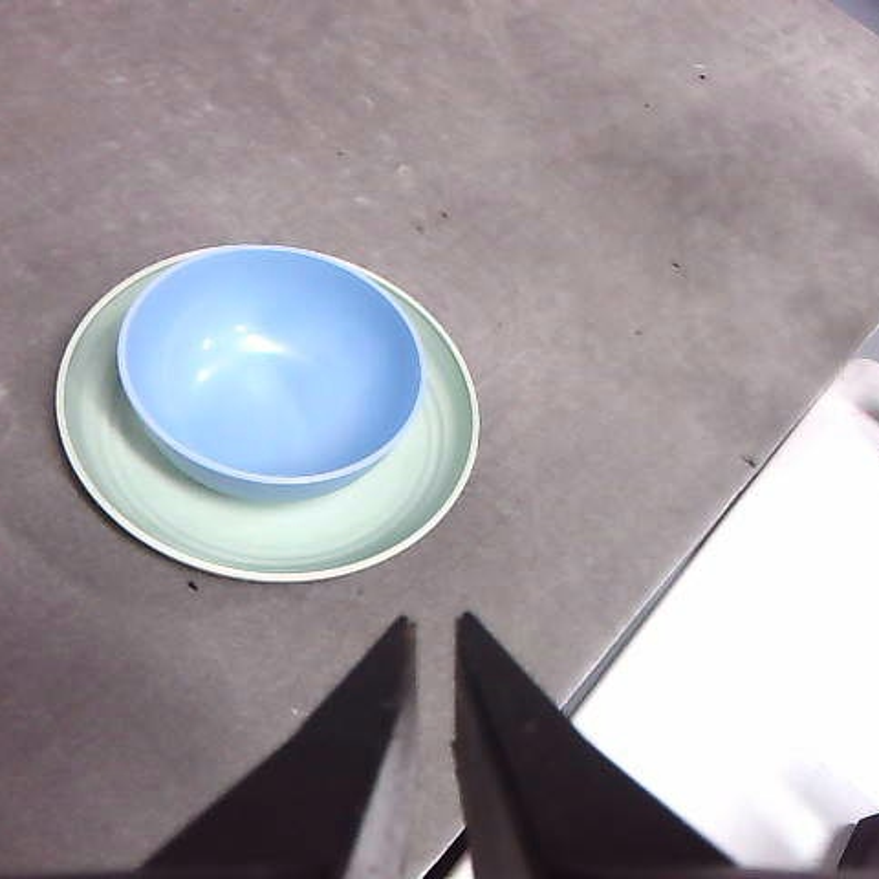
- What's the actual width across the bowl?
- Approximately 140 millimeters
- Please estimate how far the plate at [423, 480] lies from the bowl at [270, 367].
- Approximately 104 millimeters
